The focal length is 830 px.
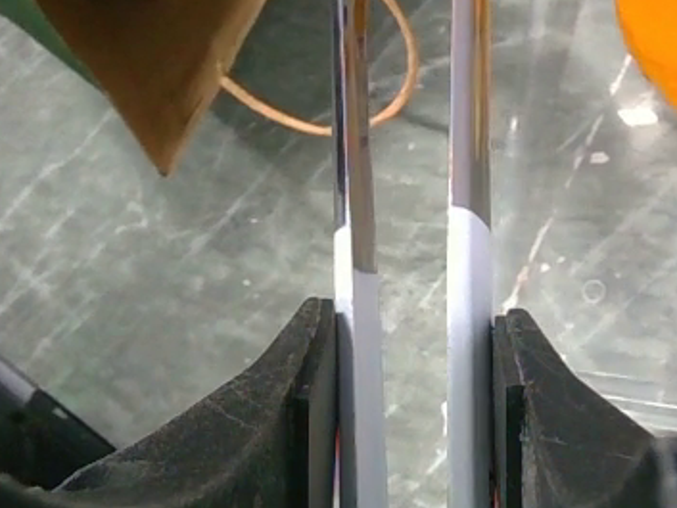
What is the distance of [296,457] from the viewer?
3.62 inches

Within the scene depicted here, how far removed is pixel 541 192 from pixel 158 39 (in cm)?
22.5

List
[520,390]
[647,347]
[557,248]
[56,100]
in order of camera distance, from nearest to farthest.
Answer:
[520,390] → [647,347] → [557,248] → [56,100]

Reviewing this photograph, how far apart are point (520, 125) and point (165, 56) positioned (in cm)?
19.6

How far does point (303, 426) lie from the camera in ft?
0.320

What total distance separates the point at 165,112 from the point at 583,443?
406mm

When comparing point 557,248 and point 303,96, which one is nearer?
point 557,248

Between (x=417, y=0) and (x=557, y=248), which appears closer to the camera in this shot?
(x=557, y=248)

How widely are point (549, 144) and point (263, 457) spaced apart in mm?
355

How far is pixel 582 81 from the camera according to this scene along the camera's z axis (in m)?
0.410

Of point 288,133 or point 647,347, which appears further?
point 288,133

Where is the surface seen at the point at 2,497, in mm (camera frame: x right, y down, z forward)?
(-15, 11, 42)

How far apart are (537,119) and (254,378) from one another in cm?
33.7

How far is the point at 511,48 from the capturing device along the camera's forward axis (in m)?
0.436

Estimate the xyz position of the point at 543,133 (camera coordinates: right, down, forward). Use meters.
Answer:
(0.105, -0.062, 0.413)

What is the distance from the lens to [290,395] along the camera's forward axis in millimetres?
102

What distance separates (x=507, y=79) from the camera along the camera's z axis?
43.2cm

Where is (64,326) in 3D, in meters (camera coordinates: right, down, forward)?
(-0.168, 0.045, 0.551)

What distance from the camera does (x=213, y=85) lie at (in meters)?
0.432

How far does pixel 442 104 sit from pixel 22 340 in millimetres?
313

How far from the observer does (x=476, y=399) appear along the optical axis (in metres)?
0.132

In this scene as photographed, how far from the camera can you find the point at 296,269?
0.471 m

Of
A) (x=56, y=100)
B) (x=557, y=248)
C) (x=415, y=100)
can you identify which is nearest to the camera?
(x=557, y=248)
